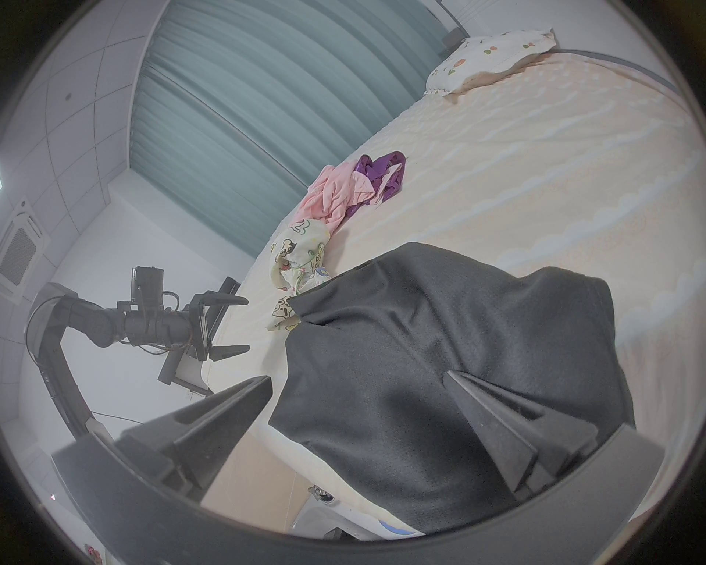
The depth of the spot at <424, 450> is 81 millimetres.
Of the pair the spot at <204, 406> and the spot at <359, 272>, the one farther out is the spot at <359, 272>.
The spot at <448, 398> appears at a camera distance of 89 millimetres.
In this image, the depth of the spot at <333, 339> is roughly 182 millimetres.
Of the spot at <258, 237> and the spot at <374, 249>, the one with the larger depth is the spot at <258, 237>.
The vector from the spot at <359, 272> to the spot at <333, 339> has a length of 76 millimetres.
